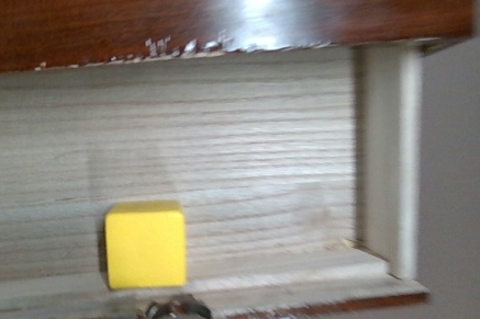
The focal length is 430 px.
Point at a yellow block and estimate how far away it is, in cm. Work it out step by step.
Pixel: (145, 232)
Edges: (107, 246), (185, 243)
Span in the image = √((185 − 107)² + (246 − 243)²) = 78 px
Real span ≈ 4.9 cm
Depth = focal length × real span / span in the image = 430 × 4.9 / 78 = 27.0 cm
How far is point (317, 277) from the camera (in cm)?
29.3
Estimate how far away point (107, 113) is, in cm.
30.3
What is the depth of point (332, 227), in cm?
32.9
